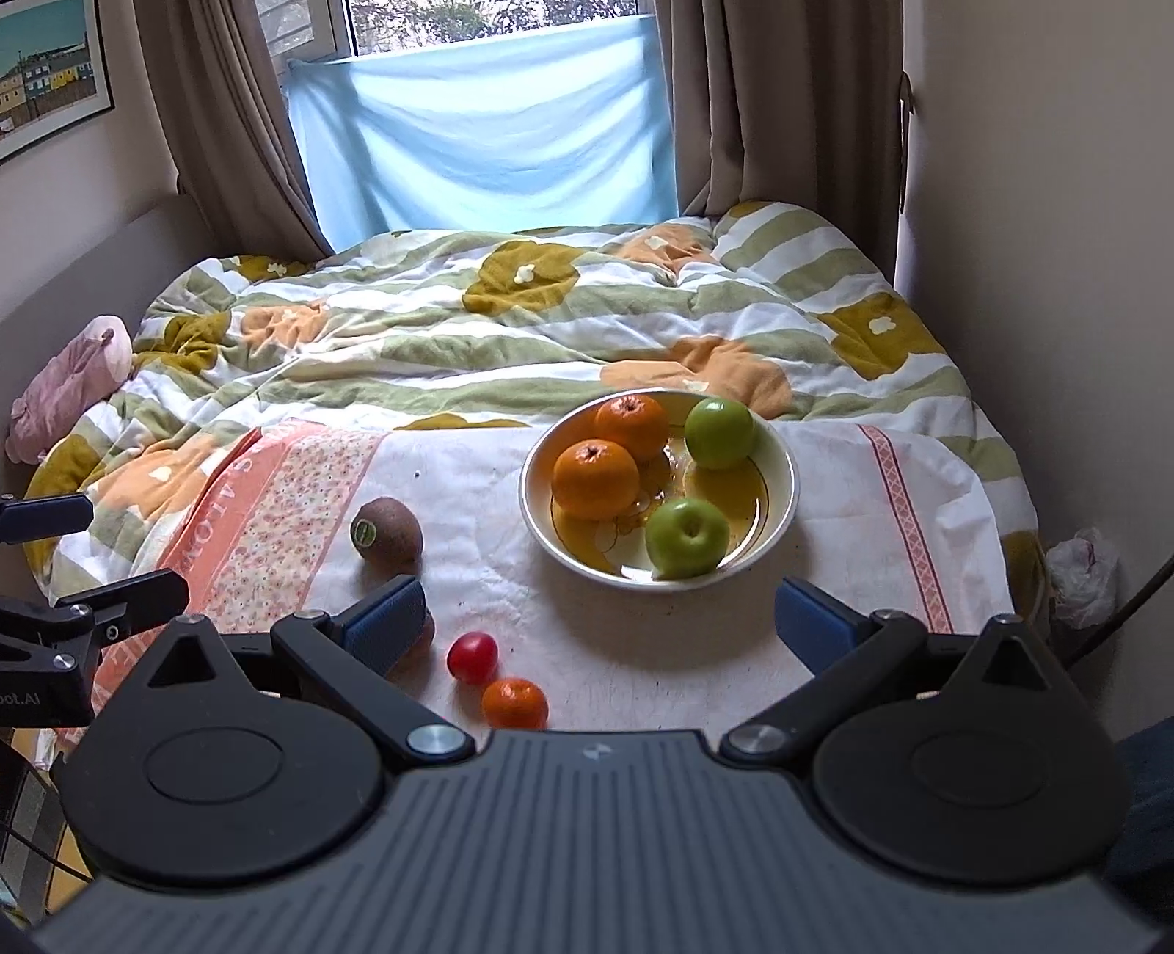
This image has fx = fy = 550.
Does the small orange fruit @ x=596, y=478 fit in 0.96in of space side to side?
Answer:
No
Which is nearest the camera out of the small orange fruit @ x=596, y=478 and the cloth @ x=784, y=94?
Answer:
I'd say the small orange fruit.
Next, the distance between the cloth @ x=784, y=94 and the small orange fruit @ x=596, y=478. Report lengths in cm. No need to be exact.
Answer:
Looks like 114cm.
